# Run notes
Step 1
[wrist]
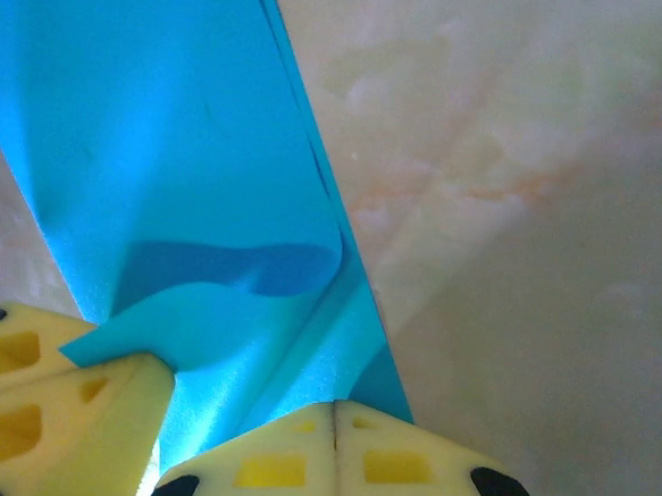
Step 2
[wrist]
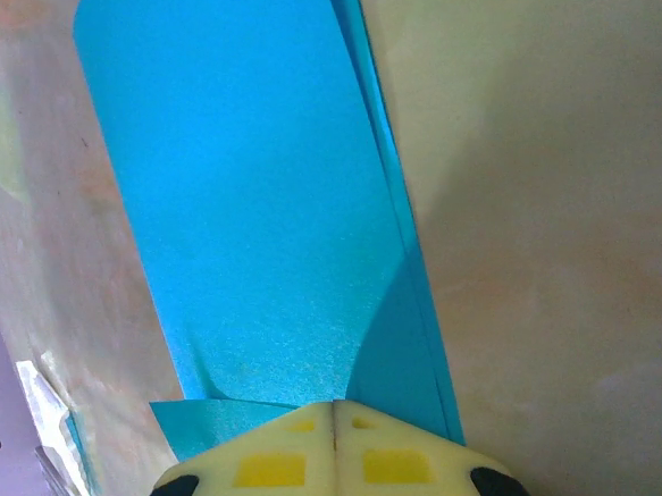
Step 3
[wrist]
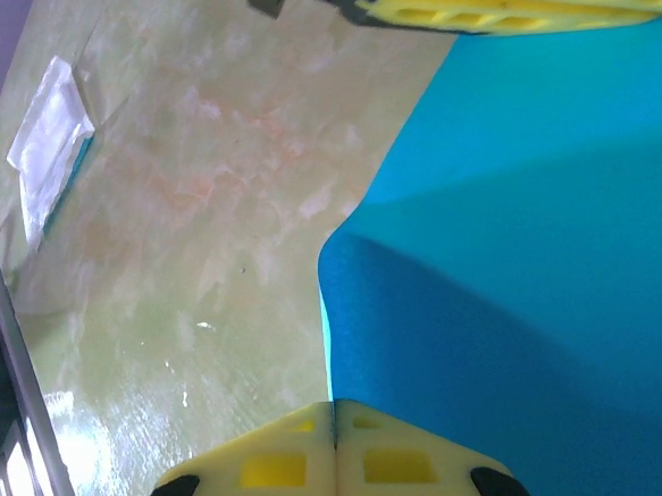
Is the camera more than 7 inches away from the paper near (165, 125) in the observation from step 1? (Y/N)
N
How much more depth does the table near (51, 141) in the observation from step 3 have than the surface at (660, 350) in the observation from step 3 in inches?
8.8
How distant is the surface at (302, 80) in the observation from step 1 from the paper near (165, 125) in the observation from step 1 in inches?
1.4
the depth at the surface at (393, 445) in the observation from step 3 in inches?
2.8
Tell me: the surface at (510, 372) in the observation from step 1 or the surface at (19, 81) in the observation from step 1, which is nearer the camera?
surface at (510, 372) in the observation from step 1
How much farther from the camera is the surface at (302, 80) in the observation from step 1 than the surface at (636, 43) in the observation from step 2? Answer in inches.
1.2
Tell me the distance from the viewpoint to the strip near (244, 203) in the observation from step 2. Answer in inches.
3.8
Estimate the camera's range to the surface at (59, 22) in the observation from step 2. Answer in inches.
5.6
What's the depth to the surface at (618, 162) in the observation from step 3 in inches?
3.6
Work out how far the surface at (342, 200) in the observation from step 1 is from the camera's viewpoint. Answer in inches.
3.1
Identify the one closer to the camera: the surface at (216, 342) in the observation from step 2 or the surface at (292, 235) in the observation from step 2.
surface at (292, 235) in the observation from step 2
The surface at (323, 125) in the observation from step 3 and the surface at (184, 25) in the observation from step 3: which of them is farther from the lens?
surface at (184, 25) in the observation from step 3
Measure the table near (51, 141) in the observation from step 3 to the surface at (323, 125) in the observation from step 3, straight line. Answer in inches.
9.8
